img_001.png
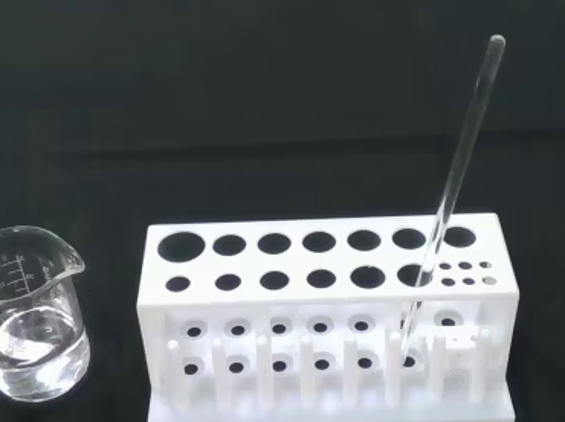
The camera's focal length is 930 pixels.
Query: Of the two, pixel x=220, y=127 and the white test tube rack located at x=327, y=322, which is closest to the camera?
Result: The white test tube rack located at x=327, y=322.
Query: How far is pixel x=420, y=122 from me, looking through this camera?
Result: 829 millimeters.
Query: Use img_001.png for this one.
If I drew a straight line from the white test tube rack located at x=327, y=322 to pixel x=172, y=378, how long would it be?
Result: 104 millimeters.
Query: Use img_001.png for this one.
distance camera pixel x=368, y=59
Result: 906 millimeters.
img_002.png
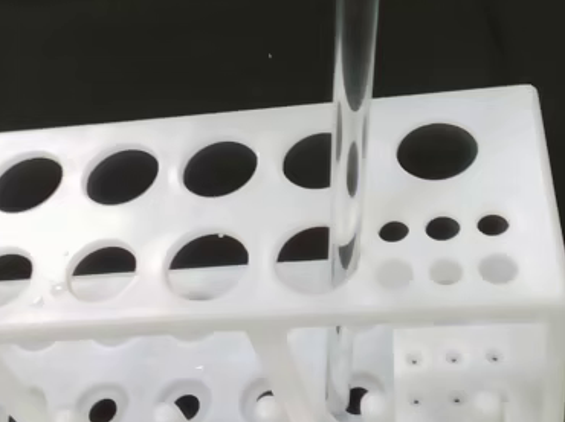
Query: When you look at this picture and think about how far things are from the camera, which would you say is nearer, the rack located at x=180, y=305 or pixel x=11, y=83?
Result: The rack located at x=180, y=305.
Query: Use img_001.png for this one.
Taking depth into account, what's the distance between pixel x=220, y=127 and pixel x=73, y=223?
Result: 165 millimeters.
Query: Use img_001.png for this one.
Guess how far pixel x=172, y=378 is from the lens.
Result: 584 millimeters.
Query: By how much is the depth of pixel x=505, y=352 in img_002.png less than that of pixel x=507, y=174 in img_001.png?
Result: 485 millimeters.
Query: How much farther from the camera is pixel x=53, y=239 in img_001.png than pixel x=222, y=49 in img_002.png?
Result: 171 millimeters.
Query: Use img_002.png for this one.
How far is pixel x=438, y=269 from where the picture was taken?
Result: 228 millimeters.
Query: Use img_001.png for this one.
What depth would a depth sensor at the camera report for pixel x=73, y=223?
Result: 746 millimeters.
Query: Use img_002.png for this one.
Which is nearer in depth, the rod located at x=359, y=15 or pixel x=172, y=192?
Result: The rod located at x=359, y=15.
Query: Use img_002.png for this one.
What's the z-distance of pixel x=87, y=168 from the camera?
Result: 269 millimeters.
